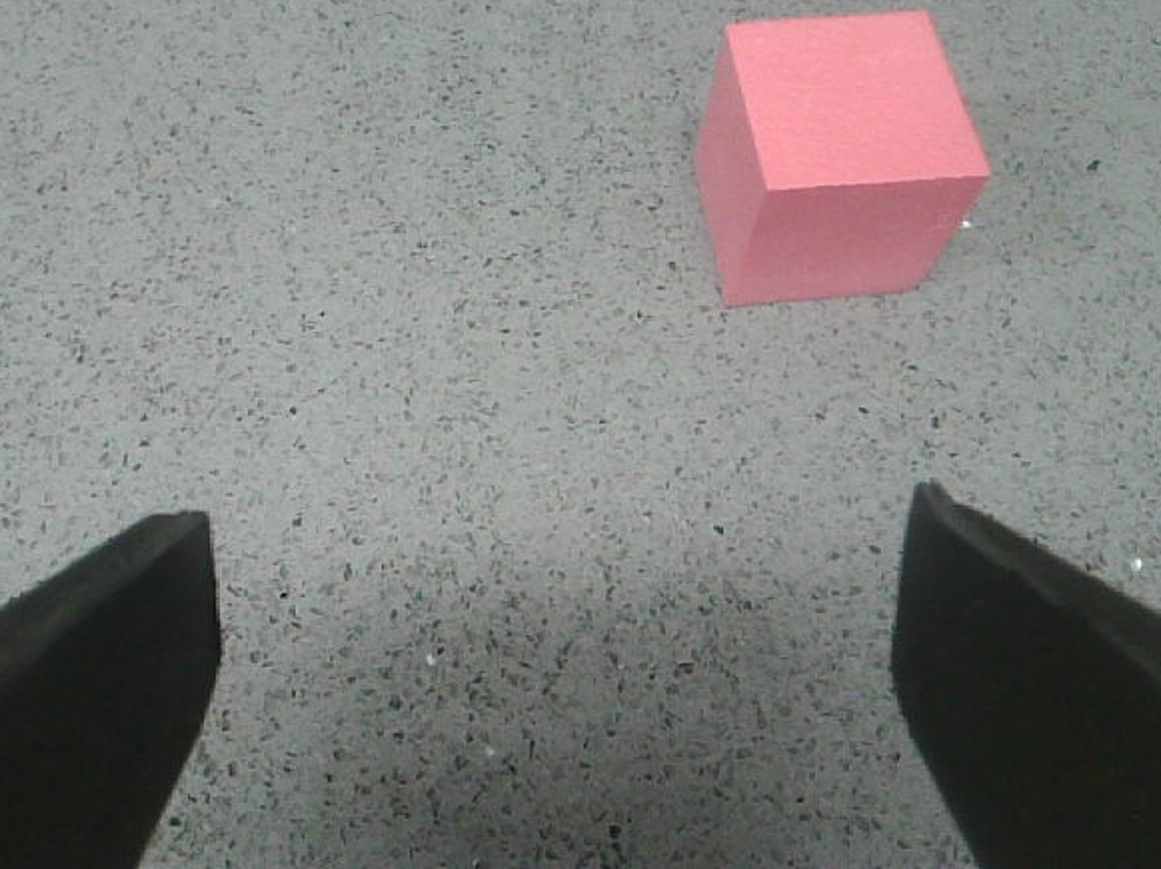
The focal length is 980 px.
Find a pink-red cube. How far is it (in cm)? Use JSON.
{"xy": [842, 168], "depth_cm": 25.4}
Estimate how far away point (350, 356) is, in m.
0.29
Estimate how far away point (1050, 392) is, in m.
0.29
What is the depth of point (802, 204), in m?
0.26
